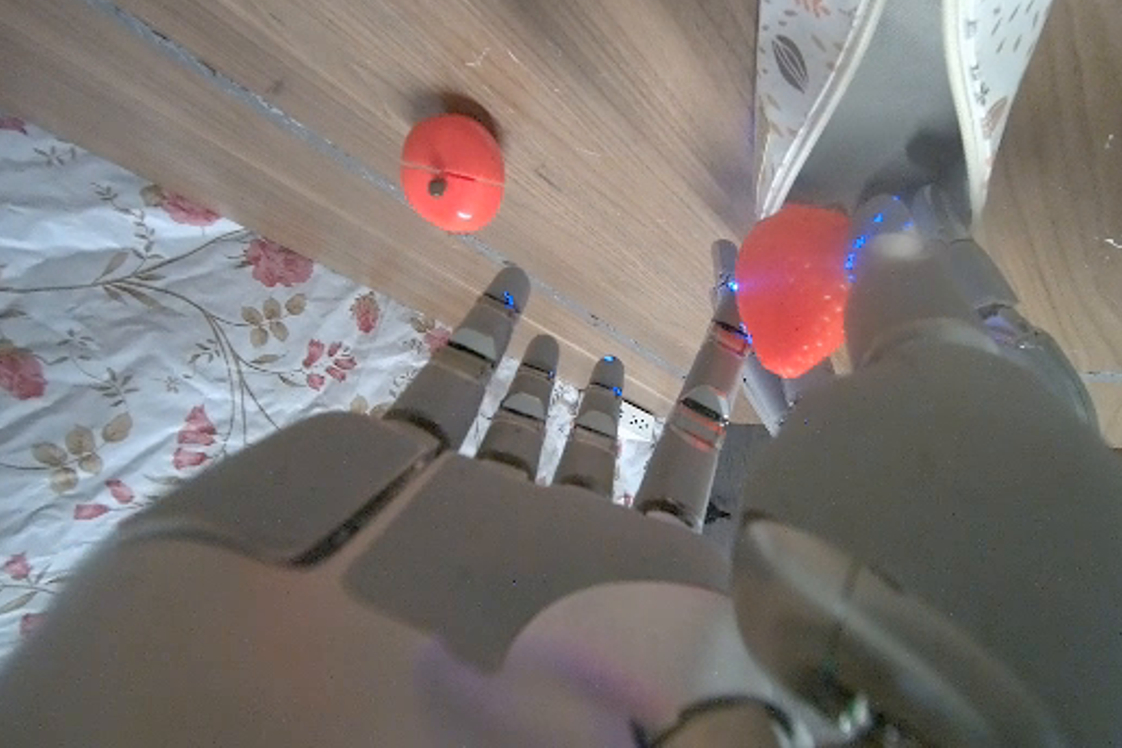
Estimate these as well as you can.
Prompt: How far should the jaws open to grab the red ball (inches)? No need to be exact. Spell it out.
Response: Two inches.

